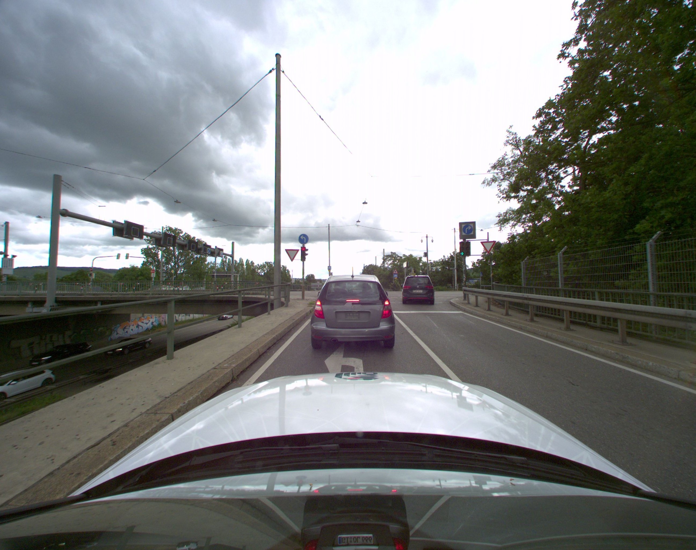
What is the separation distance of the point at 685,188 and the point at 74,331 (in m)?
50.6

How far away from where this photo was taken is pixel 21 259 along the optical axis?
1558 inches

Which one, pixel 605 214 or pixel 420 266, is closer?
pixel 605 214

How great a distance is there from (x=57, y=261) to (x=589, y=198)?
93.1ft

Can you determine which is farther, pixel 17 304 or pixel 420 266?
pixel 420 266

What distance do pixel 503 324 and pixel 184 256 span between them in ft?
281

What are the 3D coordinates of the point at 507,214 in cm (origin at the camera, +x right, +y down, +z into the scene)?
(1114, -423, 1880)

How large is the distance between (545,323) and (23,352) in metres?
44.2

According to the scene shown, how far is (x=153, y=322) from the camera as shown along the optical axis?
45071mm

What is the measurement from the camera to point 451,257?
49247 mm

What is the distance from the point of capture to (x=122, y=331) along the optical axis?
3831cm

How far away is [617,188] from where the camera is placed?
338 inches

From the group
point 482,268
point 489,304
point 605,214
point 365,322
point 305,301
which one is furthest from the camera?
point 482,268

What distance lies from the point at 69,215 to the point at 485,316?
1014 inches

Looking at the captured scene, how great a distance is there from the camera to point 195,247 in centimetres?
3066

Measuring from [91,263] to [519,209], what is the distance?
61.6 m

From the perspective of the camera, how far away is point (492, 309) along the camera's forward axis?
10.7 m

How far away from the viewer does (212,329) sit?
45.0 meters

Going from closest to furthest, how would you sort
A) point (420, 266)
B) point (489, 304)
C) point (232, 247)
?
point (489, 304)
point (232, 247)
point (420, 266)

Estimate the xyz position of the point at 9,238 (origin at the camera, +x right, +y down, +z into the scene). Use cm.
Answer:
(-5152, -517, 3904)

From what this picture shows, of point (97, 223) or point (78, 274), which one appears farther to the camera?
point (78, 274)

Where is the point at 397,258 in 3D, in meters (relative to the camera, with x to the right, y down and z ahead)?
(12.20, -4.07, 72.01)

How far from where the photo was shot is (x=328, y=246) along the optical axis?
46.8 metres
